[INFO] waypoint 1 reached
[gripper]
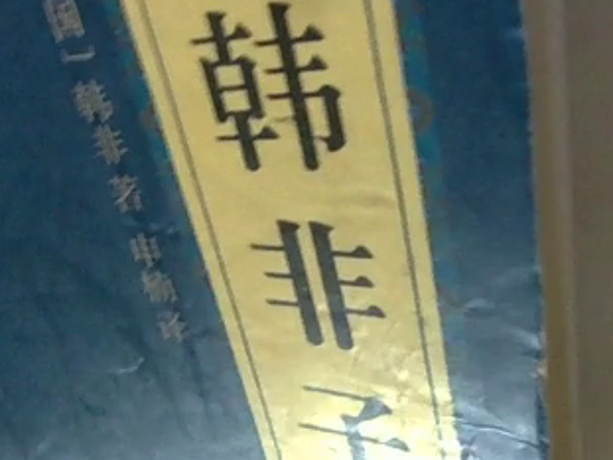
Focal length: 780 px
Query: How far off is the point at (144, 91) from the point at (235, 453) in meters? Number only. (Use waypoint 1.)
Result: 0.052
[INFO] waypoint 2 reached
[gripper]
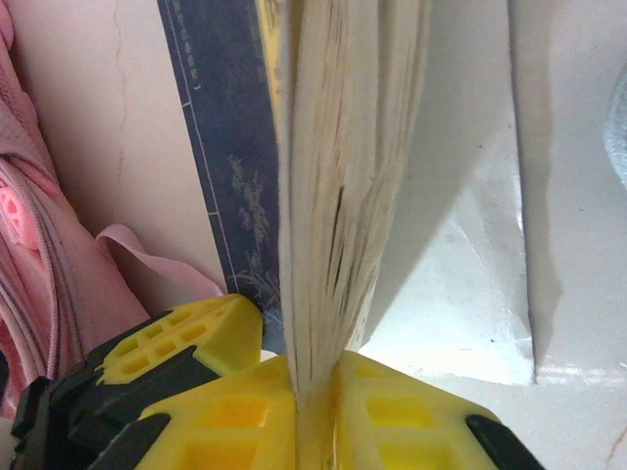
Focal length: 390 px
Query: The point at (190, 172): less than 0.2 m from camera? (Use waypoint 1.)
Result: Yes
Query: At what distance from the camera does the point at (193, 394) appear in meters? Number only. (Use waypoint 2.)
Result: 0.071
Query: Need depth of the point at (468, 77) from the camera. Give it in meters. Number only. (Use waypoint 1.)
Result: 0.071
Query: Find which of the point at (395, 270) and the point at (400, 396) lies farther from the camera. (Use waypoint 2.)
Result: point at (395, 270)
